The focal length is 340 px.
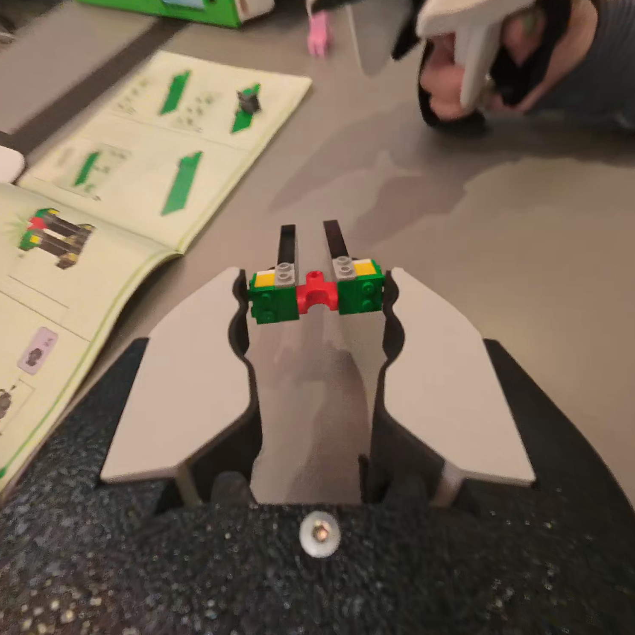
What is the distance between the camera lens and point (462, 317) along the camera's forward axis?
0.329ft

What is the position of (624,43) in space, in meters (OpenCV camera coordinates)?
(0.182, -0.164, 0.192)

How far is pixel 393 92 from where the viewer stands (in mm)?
281

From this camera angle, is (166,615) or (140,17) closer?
(166,615)

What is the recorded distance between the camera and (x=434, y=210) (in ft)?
0.744

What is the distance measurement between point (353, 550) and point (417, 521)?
10mm

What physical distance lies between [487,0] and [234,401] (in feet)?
0.518

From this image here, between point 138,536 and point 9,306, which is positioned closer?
point 138,536

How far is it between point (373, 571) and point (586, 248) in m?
0.232

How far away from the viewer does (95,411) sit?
7.3 centimetres

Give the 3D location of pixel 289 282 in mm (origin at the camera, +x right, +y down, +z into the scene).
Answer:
(-11, -15, 131)

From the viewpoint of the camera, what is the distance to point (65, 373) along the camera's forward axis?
0.201 meters

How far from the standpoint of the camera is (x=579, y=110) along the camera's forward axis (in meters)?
0.227

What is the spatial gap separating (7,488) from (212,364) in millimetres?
181

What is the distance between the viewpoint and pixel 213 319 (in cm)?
9.8

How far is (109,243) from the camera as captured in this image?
0.224m

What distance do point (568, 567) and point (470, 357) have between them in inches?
1.70

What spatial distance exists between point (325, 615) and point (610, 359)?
19.9cm

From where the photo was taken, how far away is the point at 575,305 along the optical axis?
7.52 inches

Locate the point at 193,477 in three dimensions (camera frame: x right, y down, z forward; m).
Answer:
(-0.023, 0.029, 0.066)

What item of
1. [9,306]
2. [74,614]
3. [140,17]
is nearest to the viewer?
[74,614]

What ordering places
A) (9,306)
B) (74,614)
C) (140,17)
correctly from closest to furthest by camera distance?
(74,614) → (9,306) → (140,17)
